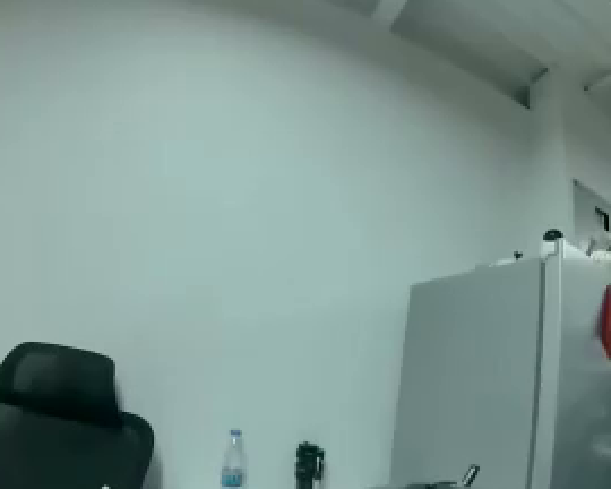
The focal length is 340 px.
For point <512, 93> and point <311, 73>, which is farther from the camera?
The farther one is point <512, 93>.

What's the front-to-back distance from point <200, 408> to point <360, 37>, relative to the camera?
51 centimetres, approximately.

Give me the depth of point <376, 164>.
Point <376, 164> sits about 129 centimetres away.

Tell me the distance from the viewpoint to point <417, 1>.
It's roughly 151 centimetres from the lens.

